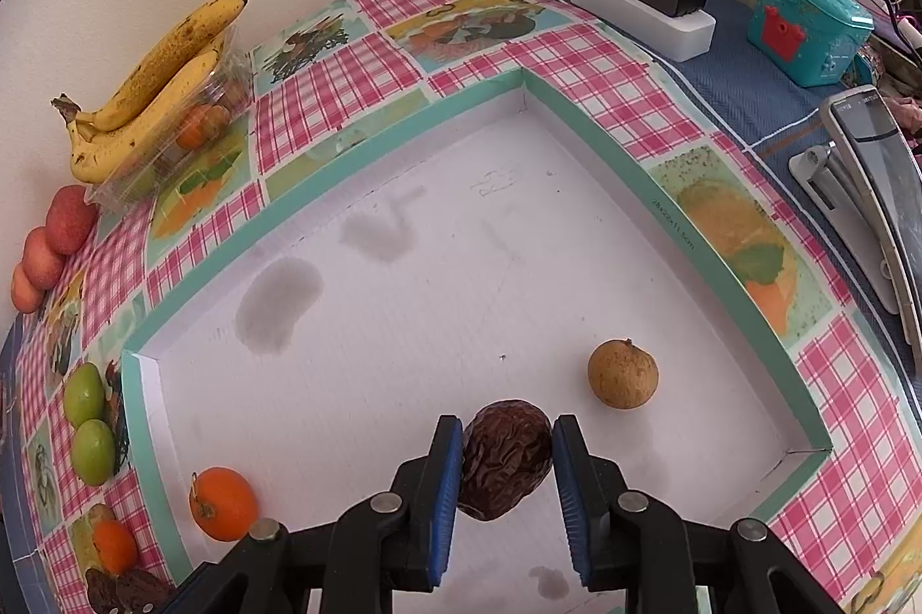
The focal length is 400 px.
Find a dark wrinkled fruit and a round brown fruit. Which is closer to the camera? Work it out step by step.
Dark wrinkled fruit: pixel (506, 463), depth ≈ 11.2 cm
Round brown fruit: pixel (622, 372), depth ≈ 13.5 cm
Compare the depths: 11.2 < 13.5
Answer: dark wrinkled fruit
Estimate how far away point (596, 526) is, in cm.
7.0
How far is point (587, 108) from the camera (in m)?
0.202
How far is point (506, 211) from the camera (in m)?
0.185
